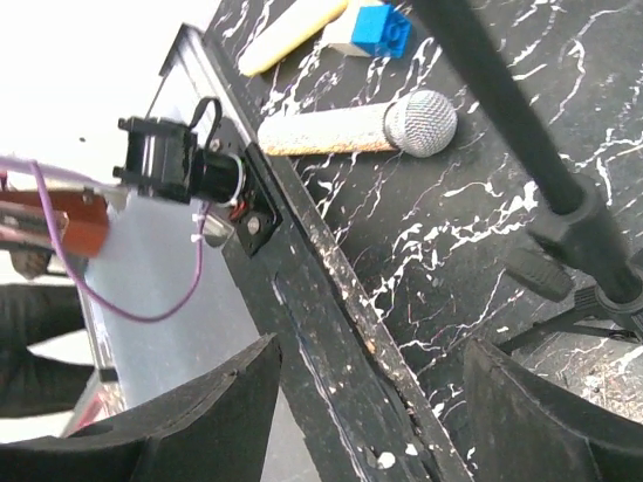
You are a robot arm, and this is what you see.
Operator: The microphone at (x=417, y=123) closer than 200 mm to the fingertips?
1) Yes
2) No
Robot: 2
